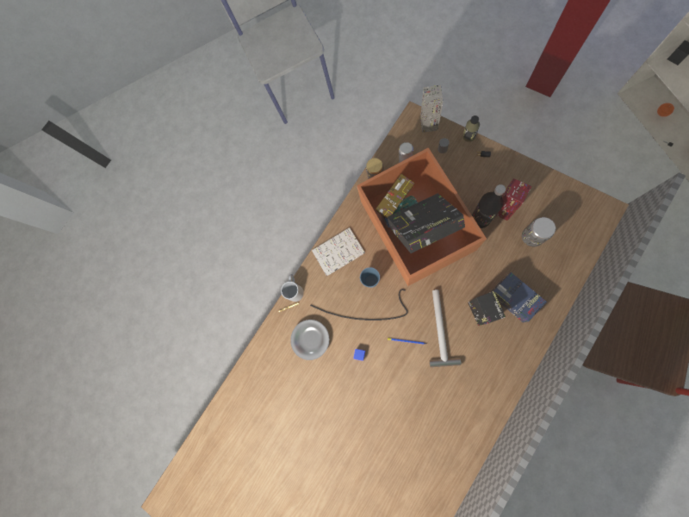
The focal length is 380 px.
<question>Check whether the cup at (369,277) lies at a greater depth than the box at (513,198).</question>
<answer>Yes.</answer>
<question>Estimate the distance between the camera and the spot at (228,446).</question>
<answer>4.7 ft.</answer>
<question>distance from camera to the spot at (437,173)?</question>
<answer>4.6 ft.</answer>
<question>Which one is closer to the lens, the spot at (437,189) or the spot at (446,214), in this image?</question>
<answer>The spot at (446,214).</answer>
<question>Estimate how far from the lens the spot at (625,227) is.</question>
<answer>4.4 ft.</answer>
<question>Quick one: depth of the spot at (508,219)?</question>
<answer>4.8 ft.</answer>
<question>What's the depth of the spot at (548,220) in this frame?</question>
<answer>4.4 ft.</answer>
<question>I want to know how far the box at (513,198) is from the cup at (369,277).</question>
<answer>1.9 ft.</answer>
